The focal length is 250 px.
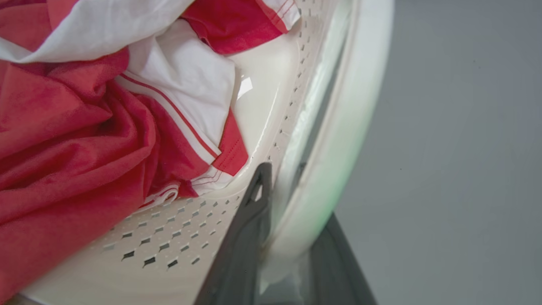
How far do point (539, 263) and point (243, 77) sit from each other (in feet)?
1.76

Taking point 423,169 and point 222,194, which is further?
point 423,169

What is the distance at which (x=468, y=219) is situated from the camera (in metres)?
0.37

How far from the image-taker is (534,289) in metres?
0.35

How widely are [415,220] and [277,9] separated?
36.3 cm

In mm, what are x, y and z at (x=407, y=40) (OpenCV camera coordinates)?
(228, -187, 402)

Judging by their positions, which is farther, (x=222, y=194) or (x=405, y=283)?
(x=405, y=283)

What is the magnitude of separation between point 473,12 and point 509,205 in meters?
0.33

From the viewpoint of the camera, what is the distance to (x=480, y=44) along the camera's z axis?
391 mm

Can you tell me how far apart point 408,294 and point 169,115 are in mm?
421

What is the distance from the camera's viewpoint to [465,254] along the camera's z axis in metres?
0.37

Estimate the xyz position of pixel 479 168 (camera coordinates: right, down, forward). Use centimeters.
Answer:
(33.6, 2.5, 37.9)

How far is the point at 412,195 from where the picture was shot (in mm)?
383

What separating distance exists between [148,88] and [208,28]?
0.08 meters

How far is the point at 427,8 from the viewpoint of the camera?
40.1 cm

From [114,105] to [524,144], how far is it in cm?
56.7

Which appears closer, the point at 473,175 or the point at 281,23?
the point at 281,23

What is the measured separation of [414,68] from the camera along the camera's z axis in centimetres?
39.9

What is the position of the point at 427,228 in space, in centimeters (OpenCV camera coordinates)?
(24.8, 12.0, 37.7)

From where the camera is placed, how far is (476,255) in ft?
1.21

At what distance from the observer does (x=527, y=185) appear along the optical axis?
370 millimetres
